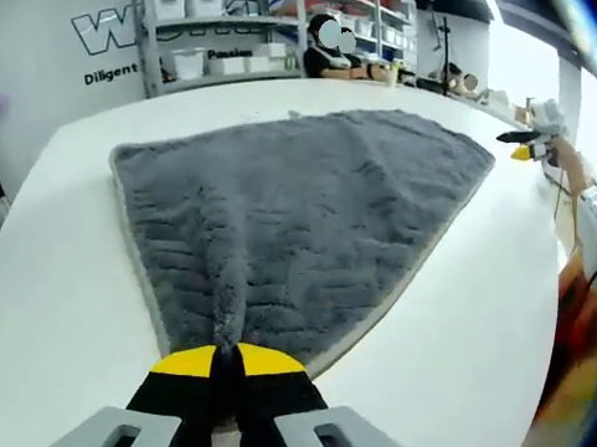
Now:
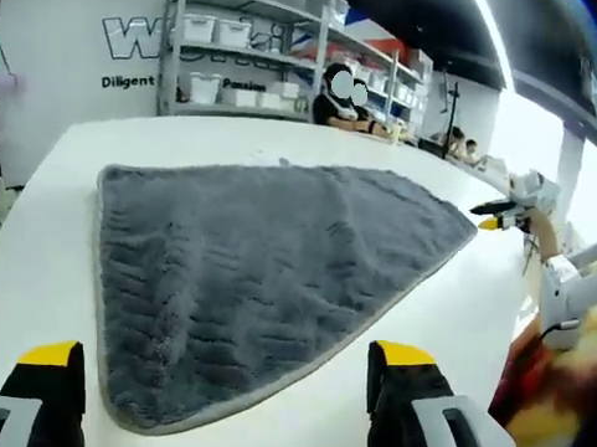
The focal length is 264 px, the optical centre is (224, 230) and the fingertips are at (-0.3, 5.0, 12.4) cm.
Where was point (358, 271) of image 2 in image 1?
[399, 206]
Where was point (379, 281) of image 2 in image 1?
[421, 214]
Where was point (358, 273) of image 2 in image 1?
[399, 209]
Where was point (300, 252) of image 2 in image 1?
[338, 196]
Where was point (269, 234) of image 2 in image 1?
[302, 183]
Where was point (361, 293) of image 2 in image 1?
[409, 228]
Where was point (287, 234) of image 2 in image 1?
[319, 180]
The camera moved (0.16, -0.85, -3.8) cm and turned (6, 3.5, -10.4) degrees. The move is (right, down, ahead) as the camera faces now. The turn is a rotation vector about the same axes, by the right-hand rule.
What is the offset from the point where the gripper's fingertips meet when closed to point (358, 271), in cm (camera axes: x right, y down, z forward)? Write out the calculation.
Match in image 1: (399, 206)
Lens distortion: too large to triangulate
Depth ≈ 23.4 cm
Right of the camera ≈ 13.2 cm
Down from the camera ≈ 4.0 cm
From the fingertips = (right, down, depth) - fingertips = (13.2, 4.0, 23.4) - (-0.3, 5.0, 12.4) = (13.5, -1.0, 11.0) cm
Is that point where the fingertips would close? no
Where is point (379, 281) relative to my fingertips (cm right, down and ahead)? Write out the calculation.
Match in image 1: (421, 214)
Lens distortion: too large to triangulate
Depth ≈ 22.4 cm
Right of the camera ≈ 15.3 cm
Down from the camera ≈ 5.0 cm
From the fingertips = (right, down, depth) - fingertips = (15.3, 5.0, 22.4) - (-0.3, 5.0, 12.4) = (15.6, 0.0, 10.0) cm
Is that point where the fingertips would close? no
